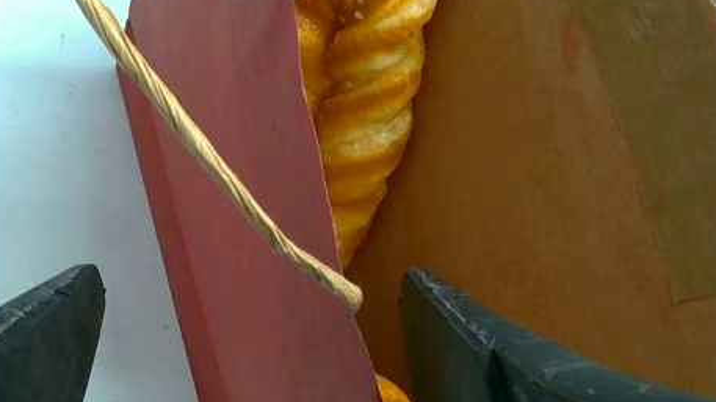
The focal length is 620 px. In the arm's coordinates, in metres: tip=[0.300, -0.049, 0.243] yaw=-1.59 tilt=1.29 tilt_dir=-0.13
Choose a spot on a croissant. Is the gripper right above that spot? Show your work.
Croissant: pixel (364, 11)
Where the gripper would land: (119, 381)
Gap right in the image ≈ 0.076 m
Gap up in the image ≈ 0.154 m
Image right, in the arm's axes = (cos(yaw), sin(yaw)) = (cos(-1.59), sin(-1.59)) = (-0.019, -1.000)
Image up, in the arm's axes = (-sin(yaw), cos(yaw)) = (1.000, -0.019)
Move = gap right * image right + gap up * image up = 0.076 * (-0.019, -1.000) + 0.154 * (1.000, -0.019) = (0.153, -0.079) m
Goal = tip + move = (0.300, -0.049) + (0.153, -0.079) = (0.453, -0.128) m
Distance to move = sqrt(0.153^2 + (-0.079)^2) = 0.172 m
Lined up (within 0.02 m)? 0.172 >= 0.02, so no
